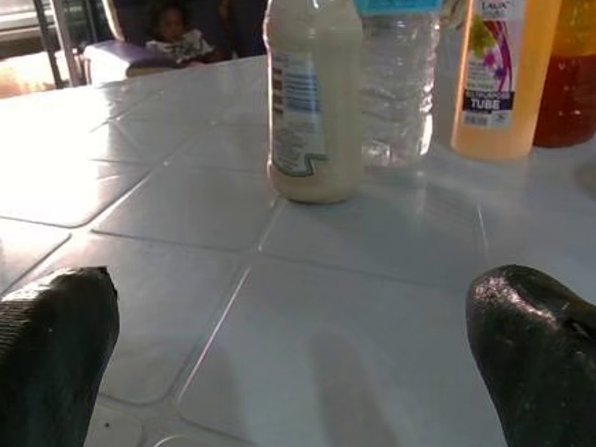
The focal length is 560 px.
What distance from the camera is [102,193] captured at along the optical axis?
1.236ft

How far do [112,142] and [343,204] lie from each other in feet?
0.820

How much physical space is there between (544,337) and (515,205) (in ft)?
0.865

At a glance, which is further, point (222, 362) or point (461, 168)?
point (461, 168)

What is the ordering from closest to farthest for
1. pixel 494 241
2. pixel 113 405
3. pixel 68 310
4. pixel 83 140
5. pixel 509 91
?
pixel 68 310 < pixel 113 405 < pixel 494 241 < pixel 509 91 < pixel 83 140

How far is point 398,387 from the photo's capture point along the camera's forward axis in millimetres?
193

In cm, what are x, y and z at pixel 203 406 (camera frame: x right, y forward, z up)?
(-3.2, 18.6, -6.2)

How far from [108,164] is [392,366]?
0.310 meters

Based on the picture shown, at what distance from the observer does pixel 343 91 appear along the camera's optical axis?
0.307 metres

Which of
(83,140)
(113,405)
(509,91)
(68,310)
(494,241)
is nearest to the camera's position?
(68,310)

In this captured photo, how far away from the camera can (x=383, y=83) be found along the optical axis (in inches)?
14.14

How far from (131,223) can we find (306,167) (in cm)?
10.8

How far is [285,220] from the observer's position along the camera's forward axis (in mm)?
319

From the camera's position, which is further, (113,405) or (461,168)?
(461,168)

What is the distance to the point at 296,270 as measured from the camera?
269 mm

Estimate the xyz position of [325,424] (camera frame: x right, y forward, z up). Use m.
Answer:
(0.009, 0.177, -0.064)

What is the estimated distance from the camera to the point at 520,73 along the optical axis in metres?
0.366

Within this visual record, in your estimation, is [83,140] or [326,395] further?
[83,140]

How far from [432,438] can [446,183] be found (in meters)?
0.214

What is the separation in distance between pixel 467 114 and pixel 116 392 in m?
0.294

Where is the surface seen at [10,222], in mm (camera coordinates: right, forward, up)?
(-180, 339, 1)

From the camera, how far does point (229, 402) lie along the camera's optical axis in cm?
18.7

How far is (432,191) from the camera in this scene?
0.348 m
